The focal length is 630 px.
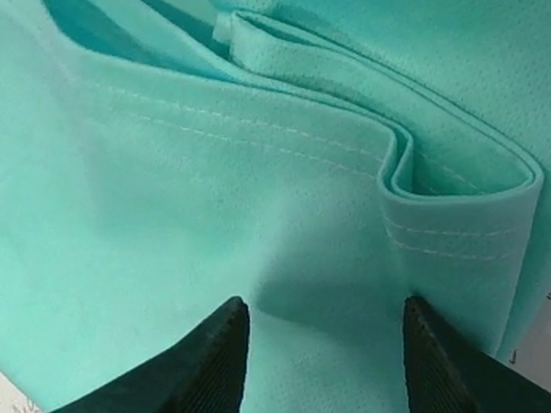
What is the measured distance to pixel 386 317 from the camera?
0.476 ft

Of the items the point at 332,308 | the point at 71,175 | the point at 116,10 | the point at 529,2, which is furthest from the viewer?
the point at 71,175

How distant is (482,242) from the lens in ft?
0.399

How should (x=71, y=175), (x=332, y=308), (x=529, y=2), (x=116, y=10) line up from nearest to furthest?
1. (x=529, y=2)
2. (x=332, y=308)
3. (x=116, y=10)
4. (x=71, y=175)

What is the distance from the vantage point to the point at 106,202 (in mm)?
190

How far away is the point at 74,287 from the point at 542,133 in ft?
0.508

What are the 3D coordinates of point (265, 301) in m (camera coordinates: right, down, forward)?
(-0.002, 0.024, 0.161)

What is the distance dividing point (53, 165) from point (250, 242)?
77 mm

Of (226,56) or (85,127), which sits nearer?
(226,56)

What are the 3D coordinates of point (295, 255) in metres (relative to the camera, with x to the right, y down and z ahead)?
(0.005, 0.012, 0.151)

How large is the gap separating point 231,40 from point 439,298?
77 millimetres

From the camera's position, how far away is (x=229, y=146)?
155 mm

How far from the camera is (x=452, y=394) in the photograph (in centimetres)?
8.7

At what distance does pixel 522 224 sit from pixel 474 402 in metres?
0.049

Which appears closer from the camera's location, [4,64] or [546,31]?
[546,31]

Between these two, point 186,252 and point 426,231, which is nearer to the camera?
point 426,231

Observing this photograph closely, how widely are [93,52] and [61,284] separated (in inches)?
3.37

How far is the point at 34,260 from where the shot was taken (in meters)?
0.220

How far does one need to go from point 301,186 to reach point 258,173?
0.48 inches

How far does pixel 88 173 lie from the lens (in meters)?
0.190

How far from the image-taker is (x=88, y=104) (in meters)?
0.174

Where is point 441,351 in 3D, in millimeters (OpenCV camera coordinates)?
(28, 24, 103)

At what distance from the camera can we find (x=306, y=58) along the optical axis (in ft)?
0.459
